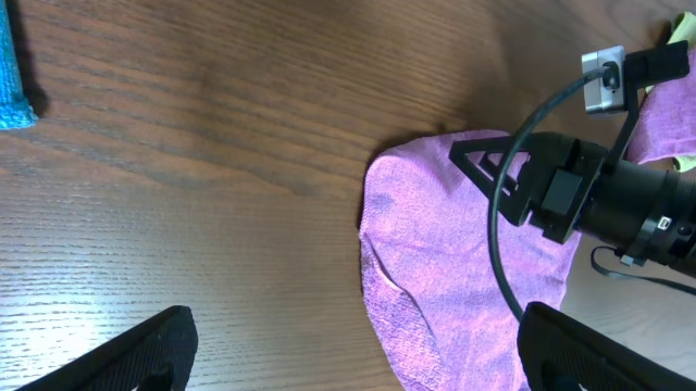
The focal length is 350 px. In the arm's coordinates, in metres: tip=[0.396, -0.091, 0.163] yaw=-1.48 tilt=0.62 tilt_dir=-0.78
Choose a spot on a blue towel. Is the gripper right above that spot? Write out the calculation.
Blue towel: pixel (17, 117)
Spot straight below the gripper: (231, 226)
Error right in the image ≈ -0.106 m
Error up in the image ≈ 0.065 m
Image right, in the arm's axes = (cos(yaw), sin(yaw)) = (cos(-1.48), sin(-1.48)) = (0.091, -0.996)
Image up, in the arm's axes = (-sin(yaw), cos(yaw)) = (0.996, 0.091)
Move = error right * image right + error up * image up = -0.106 * (0.091, -0.996) + 0.065 * (0.996, 0.091) = (0.055, 0.111) m
New position = tip + move = (0.396, -0.091) + (0.055, 0.111) = (0.451, 0.020) m
Distance to move = sqrt(0.055^2 + 0.111^2) = 0.124 m
Lined up (within 0.02 m)? 0.124 >= 0.02, so no
